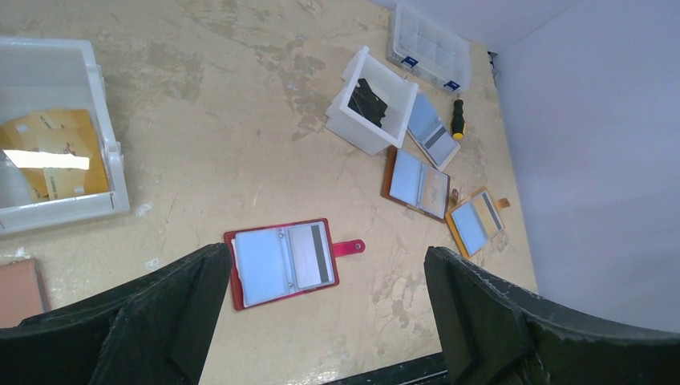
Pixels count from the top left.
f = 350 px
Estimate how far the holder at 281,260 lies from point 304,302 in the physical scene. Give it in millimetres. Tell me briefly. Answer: That's roughly 71mm.
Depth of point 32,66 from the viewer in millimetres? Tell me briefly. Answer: 363mm, roughly.
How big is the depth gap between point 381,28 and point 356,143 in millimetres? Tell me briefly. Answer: Roughly 121mm farther from the camera.
